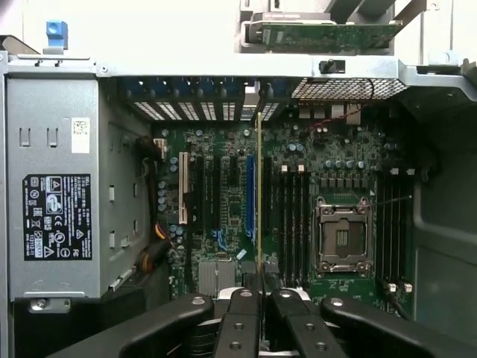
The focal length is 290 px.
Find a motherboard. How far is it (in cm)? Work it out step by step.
Pixel: (335, 233)
Endpoints: (158, 209), (409, 216)
Apparent size = √((409 - 158)² + (216 - 209)²) = 251 px
True size ≈ 31.6 cm
Depth = focal length · true size / apparent size = 290 · 31.6 / 251 = 36.5 cm
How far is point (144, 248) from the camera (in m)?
0.300
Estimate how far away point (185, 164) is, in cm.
34.9
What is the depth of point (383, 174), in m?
0.367
